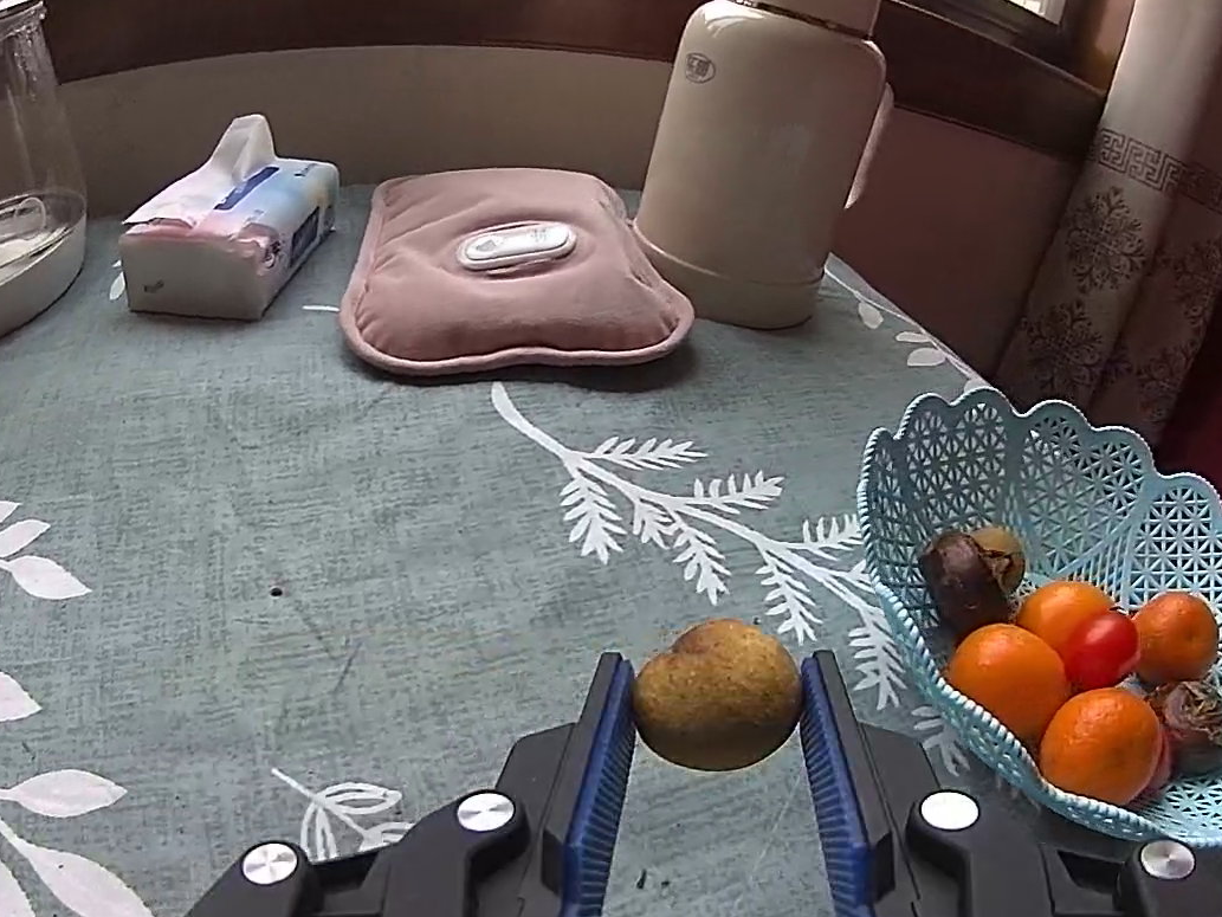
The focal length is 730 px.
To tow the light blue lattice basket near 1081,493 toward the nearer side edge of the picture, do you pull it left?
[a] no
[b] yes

[a] no

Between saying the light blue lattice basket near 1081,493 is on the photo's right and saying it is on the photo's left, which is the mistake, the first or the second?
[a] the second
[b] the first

[a] the second

